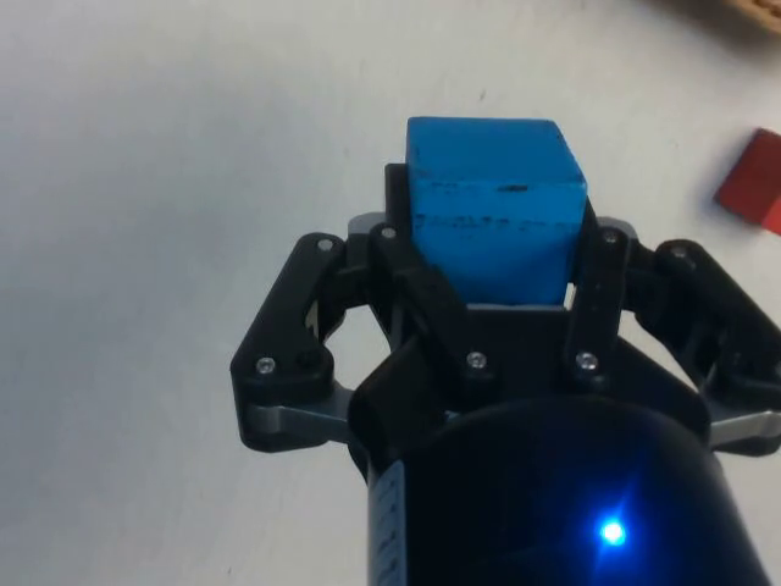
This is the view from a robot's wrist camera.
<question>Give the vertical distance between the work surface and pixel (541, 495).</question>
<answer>32.7 centimetres.</answer>
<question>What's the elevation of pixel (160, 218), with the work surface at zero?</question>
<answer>0.0 centimetres.</answer>
